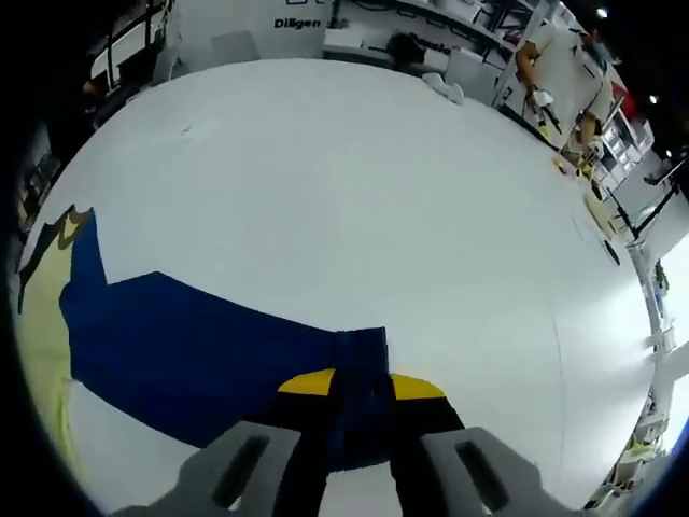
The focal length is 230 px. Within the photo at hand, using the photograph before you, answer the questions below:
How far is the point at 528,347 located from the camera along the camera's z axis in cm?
15.5

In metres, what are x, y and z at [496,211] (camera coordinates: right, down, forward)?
(0.172, -0.072, 0.235)

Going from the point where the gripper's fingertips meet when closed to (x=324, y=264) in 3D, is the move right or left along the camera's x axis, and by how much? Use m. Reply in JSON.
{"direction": "left", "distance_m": 0.034}

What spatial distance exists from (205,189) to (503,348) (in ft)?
0.998

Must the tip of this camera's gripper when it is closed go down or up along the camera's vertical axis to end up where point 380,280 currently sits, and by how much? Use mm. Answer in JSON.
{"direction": "up", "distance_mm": 48}

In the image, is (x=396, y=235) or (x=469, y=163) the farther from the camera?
(x=469, y=163)

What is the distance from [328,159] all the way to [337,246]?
0.110 m

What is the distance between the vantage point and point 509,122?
1.904ft

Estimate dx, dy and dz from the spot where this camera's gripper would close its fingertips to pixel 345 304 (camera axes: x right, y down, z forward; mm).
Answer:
(-19, -33, 20)

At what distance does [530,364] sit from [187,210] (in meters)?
0.340

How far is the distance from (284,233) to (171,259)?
99mm

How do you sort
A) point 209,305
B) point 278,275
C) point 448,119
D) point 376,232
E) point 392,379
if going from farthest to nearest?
1. point 448,119
2. point 376,232
3. point 278,275
4. point 209,305
5. point 392,379

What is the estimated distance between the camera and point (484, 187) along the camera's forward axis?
0.835ft

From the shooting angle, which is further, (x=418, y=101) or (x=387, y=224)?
(x=418, y=101)

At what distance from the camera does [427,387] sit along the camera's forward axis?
0.300ft

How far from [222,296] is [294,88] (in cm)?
41.5

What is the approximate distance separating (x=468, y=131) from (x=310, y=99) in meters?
0.310

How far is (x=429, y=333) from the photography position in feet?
0.486

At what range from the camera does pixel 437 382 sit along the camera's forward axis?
132 mm

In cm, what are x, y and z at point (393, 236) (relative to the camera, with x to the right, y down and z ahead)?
(3.0, -2.7, 18.3)

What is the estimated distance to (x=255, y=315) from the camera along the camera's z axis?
12.8 centimetres

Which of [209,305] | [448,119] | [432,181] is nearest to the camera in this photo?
[209,305]

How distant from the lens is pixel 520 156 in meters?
0.382

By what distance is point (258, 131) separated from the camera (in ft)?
0.751

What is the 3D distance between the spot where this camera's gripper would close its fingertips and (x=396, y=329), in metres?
0.029

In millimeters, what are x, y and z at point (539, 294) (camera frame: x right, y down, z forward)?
(200, 27, 188)
